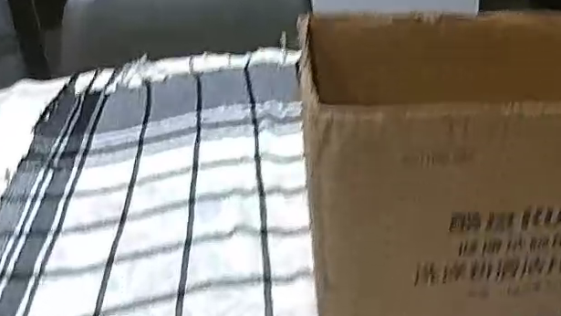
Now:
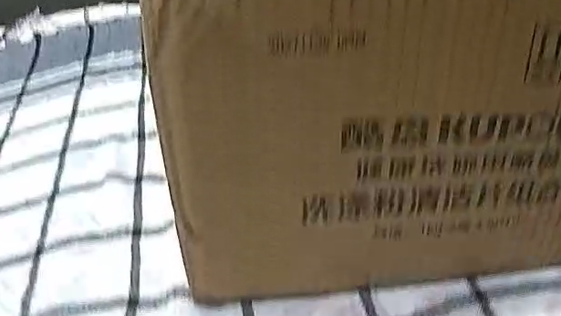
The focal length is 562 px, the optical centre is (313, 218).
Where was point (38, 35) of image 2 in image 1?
[147, 81]
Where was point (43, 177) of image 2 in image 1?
[176, 225]
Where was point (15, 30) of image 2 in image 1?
[124, 74]
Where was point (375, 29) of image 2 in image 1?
[480, 149]
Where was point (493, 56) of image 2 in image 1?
out of view
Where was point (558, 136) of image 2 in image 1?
out of view
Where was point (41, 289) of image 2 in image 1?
out of view
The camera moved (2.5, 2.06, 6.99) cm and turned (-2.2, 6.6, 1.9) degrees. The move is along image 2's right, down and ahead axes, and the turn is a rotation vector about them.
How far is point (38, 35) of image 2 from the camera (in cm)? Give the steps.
Match in image 1: (147, 81)
Lens distortion: too large to triangulate
Depth by eye ≈ 56.5 cm
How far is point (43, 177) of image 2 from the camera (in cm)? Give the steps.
Match in image 1: (176, 225)
Lens distortion: too large to triangulate
Depth by eye ≈ 34.7 cm
